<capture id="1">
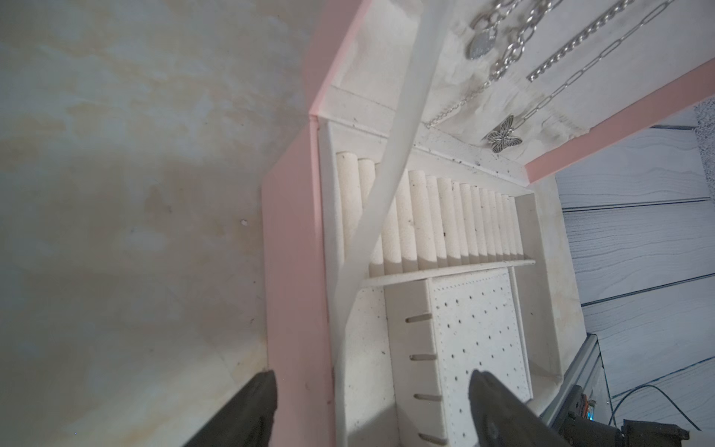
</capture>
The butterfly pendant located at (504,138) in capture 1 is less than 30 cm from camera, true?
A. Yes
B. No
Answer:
A
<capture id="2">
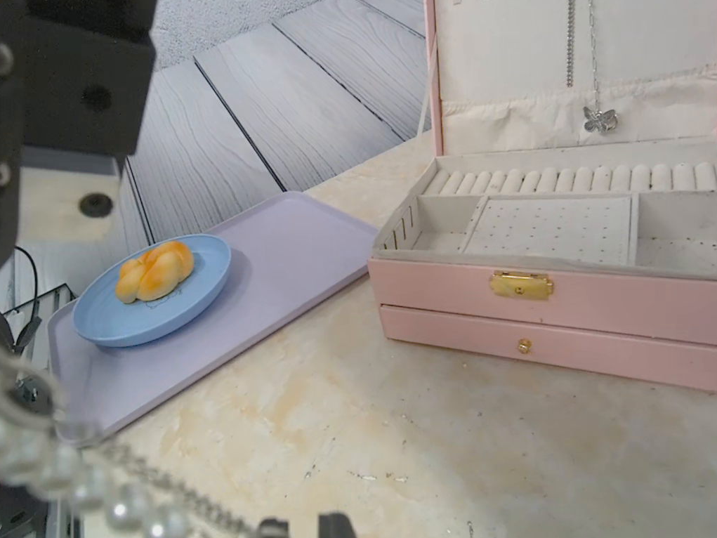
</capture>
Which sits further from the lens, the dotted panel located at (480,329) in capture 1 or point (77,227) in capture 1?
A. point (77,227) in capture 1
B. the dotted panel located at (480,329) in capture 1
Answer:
B
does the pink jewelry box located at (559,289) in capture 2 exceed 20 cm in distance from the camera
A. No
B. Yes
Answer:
B
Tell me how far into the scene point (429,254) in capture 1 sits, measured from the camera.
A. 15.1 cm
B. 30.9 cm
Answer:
A
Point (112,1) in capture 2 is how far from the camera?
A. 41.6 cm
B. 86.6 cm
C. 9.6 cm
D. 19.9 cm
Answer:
C
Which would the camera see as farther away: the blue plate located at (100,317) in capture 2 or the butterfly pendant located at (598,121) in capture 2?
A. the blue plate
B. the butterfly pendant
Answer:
A
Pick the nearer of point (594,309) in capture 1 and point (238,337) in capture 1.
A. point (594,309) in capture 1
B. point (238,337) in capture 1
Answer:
B
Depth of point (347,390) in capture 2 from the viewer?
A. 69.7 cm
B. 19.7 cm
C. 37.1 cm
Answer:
C
